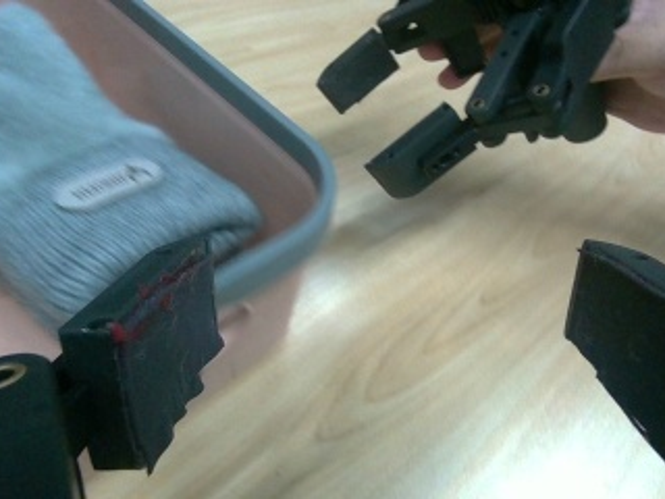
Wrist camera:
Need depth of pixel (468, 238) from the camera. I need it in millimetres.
278 millimeters
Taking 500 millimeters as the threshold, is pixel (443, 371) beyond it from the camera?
no
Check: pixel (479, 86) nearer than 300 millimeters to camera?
yes
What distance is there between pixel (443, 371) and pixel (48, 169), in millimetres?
186 millimeters
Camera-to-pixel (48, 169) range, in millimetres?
169 millimeters
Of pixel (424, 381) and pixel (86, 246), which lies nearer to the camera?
pixel (86, 246)
